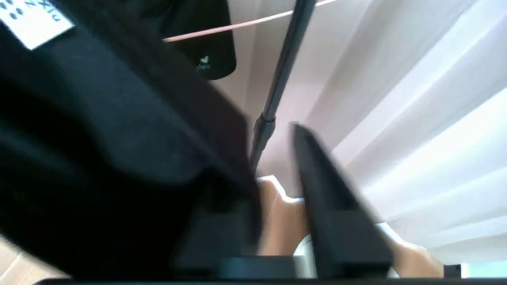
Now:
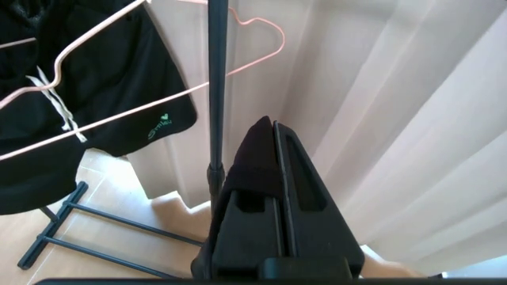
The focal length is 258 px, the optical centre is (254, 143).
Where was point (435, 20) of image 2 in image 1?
out of view
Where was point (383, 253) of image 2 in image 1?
[403, 234]
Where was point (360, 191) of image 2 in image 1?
[400, 169]
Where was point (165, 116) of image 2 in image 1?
[205, 59]
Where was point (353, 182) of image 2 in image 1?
[395, 157]
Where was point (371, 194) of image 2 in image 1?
[410, 173]
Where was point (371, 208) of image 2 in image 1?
[404, 187]
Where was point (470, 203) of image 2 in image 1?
out of view
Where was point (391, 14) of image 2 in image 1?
out of view
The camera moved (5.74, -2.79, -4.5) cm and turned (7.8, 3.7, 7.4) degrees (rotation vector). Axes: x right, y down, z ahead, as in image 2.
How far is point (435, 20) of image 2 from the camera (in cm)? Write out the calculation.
In image 1: out of view, so can't triangulate
Depth by eye ≈ 43.0 cm
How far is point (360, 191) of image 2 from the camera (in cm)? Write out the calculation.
In image 1: (400, 169)
Lens distortion: small
Without the rotation = (400, 169) rotated by (-7.8, -3.7, -7.4) degrees = (385, 186)
Disparity in x = 385 − 360 = 25 px
Pixels from centre = 385 − 254 = 131 px
Depth = (focal length × move right − pixels from centre × move ahead) ÷ disparity = (258 × 5.74 − 131 × (-4.5)) ÷ 25 = (1480.92 − (-589.5)) ÷ 25 = 2070.42 ÷ 25 = 82.8 cm
